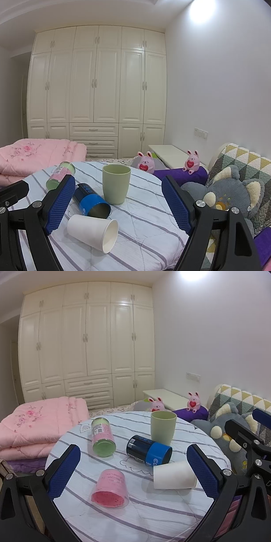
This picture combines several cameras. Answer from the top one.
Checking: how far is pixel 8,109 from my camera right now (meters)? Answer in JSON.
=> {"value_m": 2.095}
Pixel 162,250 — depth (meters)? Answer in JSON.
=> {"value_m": 0.199}
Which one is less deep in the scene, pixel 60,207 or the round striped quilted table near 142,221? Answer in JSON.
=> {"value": "pixel 60,207"}
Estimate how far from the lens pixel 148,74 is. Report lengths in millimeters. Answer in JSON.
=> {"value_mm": 2083}
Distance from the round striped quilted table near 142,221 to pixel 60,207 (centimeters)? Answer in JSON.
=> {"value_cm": 27.1}
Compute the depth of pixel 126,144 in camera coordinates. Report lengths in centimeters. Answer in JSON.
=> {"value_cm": 223.5}
